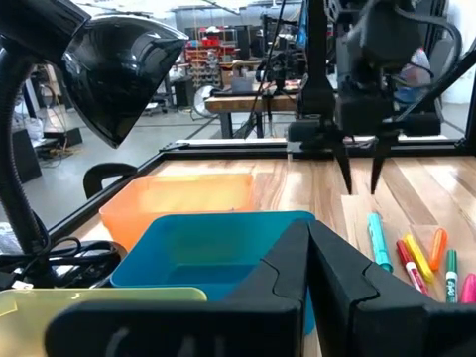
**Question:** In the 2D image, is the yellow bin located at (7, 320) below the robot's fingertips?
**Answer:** Yes.

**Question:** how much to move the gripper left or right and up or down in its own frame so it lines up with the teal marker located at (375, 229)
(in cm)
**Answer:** Right by 11.8 cm, then down by 15.8 cm.

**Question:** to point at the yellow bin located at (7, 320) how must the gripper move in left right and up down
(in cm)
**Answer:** Left by 23.9 cm, then down by 14.4 cm.

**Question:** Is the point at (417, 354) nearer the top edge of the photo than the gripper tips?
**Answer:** No.

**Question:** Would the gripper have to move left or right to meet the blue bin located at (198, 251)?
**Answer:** Left.

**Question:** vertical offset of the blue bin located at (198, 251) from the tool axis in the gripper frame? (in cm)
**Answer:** Down by 16.2 cm.

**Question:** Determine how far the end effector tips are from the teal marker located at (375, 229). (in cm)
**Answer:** 35.7 cm.

